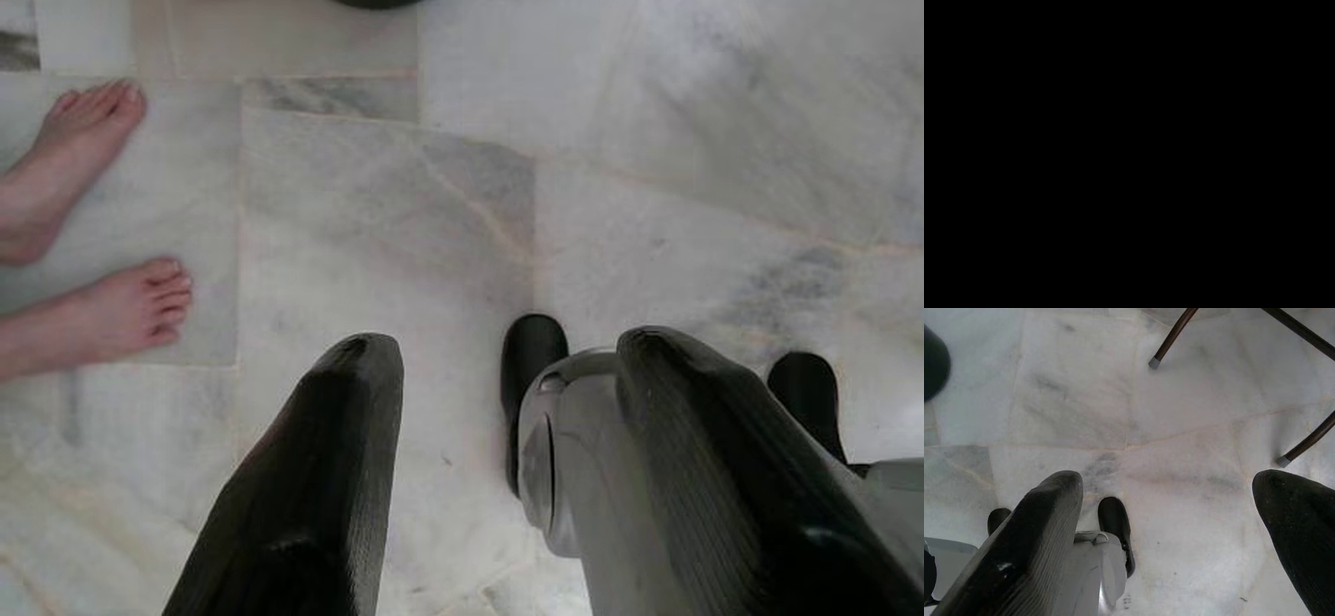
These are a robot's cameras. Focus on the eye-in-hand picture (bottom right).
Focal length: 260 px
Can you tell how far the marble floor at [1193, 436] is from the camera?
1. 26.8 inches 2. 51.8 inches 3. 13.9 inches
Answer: 1. 26.8 inches
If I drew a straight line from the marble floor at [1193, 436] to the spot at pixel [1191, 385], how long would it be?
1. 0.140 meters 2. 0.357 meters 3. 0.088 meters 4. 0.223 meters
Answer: 1. 0.140 meters
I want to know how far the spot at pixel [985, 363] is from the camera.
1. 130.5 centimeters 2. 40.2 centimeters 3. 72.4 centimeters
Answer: 3. 72.4 centimeters
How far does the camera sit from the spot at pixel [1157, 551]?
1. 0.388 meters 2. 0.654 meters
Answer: 2. 0.654 meters
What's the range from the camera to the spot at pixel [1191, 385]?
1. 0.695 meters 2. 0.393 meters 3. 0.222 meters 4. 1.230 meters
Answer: 1. 0.695 meters
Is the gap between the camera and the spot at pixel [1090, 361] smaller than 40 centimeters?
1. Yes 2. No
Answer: 2. No
